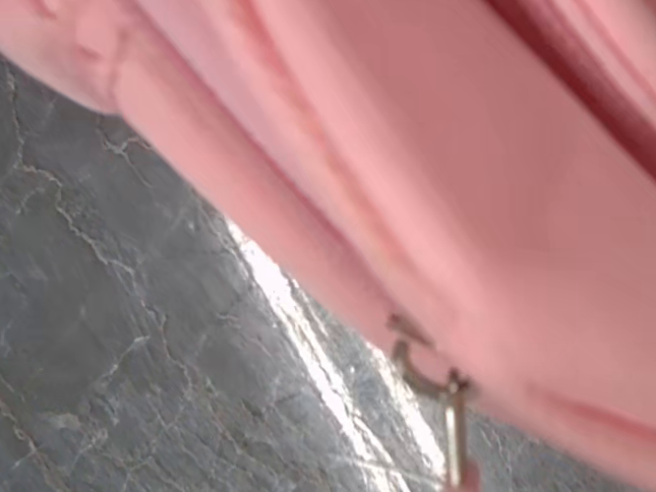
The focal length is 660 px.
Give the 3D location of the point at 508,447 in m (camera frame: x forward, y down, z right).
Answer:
(0.176, 0.050, 0.050)

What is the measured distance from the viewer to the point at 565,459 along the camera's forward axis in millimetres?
170

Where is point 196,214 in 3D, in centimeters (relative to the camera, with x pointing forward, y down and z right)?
(20.1, -0.9, -3.5)

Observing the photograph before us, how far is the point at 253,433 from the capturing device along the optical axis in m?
0.204

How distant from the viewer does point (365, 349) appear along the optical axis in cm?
18.8

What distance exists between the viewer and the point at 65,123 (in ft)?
0.701

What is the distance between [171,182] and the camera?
7.98 inches

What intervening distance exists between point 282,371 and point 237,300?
0.023m

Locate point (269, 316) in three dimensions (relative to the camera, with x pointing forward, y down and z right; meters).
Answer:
(0.197, 0.018, -0.014)

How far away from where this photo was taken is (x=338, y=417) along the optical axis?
0.193 m

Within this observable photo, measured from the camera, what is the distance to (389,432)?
0.617 ft

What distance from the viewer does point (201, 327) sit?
20.6 centimetres

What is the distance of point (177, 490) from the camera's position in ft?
0.710

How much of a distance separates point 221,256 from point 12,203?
2.77 inches
